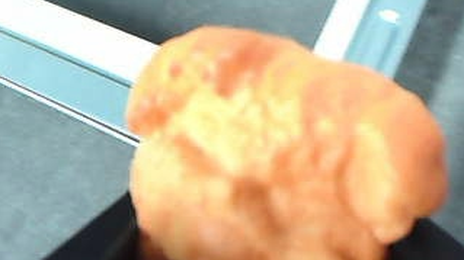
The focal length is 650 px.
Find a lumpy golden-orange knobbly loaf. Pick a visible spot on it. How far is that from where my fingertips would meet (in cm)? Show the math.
Where the fingertips would meet: at (261, 197), depth ~ 12.3 cm
Lumpy golden-orange knobbly loaf: at (288, 161), depth ~ 9.1 cm
Ahead = object depth - fingertip depth = 9.1 - 12.3 = -3.2 cm
Right of the fingertips ~ 0.4 cm
Down from the fingertips ~ -1.3 cm
Distance = sqrt(ahead**2 + right**2 + down**2) = sqrt((-3.2)**2 + 0.4**2 + (-1.3)**2) = 3.5 cm
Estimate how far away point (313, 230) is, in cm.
8.9
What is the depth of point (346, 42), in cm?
25.3
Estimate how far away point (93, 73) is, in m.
0.272
